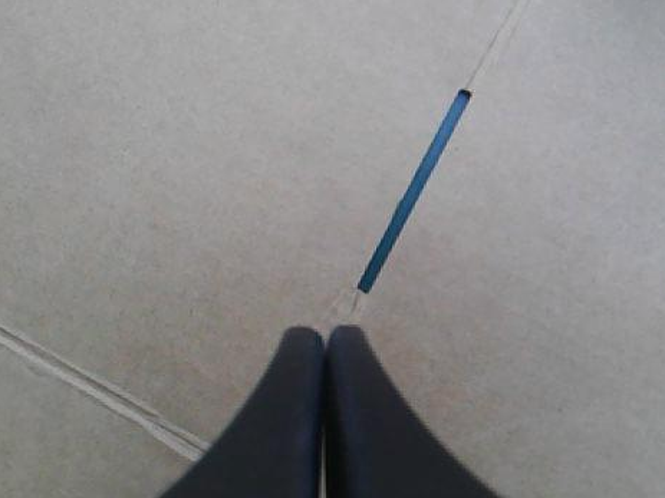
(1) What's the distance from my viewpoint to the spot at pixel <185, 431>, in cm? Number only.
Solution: 20.2
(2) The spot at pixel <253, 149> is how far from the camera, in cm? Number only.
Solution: 19.4
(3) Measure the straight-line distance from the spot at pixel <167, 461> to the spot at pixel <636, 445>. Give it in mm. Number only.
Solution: 125
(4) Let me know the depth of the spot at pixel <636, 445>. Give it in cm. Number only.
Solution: 19.1
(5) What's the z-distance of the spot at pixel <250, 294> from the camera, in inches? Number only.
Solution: 7.8
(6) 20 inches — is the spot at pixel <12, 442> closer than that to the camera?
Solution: yes
